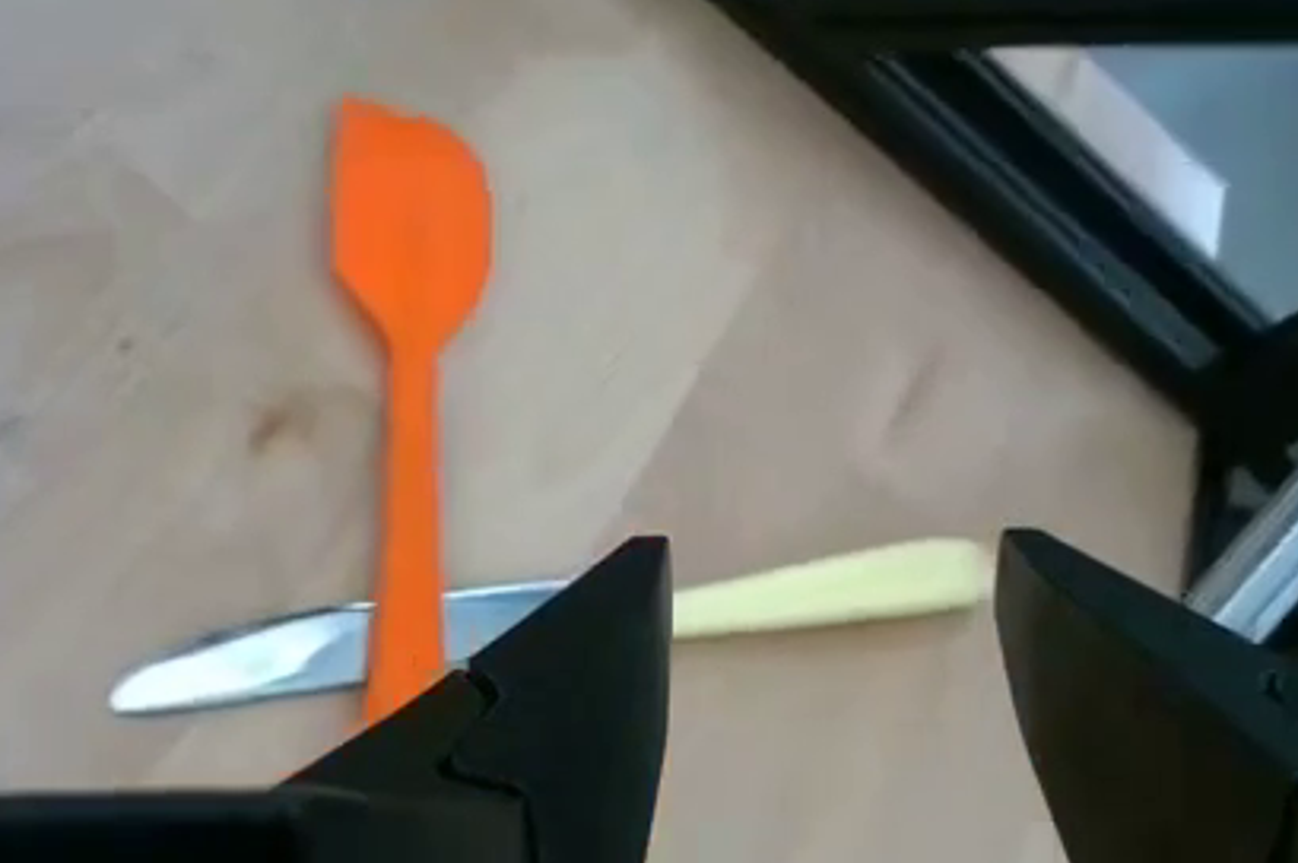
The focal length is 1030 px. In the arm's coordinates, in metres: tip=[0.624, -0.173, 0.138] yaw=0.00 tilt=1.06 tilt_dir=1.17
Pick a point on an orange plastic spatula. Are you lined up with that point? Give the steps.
Orange plastic spatula: pixel (401, 395)
Where the gripper would land if lowered straight down: (407, 790)
Offset right in the image ≈ -0.018 m
Offset up in the image ≈ 0.083 m
Image right, in the arm's axes = (cos(yaw), sin(yaw)) = (cos(0.00), sin(0.00)) = (1.000, 0.000)
Image up, in the arm's axes = (-sin(yaw), cos(yaw)) = (0.000, 1.000)
Move = offset right * image right + offset up * image up = -0.018 * (1.000, 0.000) + 0.083 * (0.000, 1.000) = (-0.018, 0.083) m
Target = tip + move = (0.624, -0.173) + (-0.018, 0.083) = (0.606, -0.090) m
Length of the move = sqrt((-0.018)^2 + 0.083^2) = 0.085 m
Lined up (within 0.02 m)? 0.085 >= 0.02, so no
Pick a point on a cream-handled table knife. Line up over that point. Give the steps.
Cream-handled table knife: pixel (826, 591)
Where the gripper would land if lowered straight down: (407, 790)
Offset right in the image ≈ 0.093 m
Offset up in the image ≈ 0.057 m
Image right, in the arm's axes = (cos(yaw), sin(yaw)) = (cos(0.00), sin(0.00)) = (1.000, 0.000)
Image up, in the arm's axes = (-sin(yaw), cos(yaw)) = (0.000, 1.000)
Move = offset right * image right + offset up * image up = 0.093 * (1.000, 0.000) + 0.057 * (0.000, 1.000) = (0.093, 0.057) m
Target = tip + move = (0.624, -0.173) + (0.093, 0.057) = (0.717, -0.116) m
Length of the move = sqrt(0.093^2 + 0.057^2) = 0.109 m
Already lined up (within 0.02 m)? 0.109 >= 0.02, so no
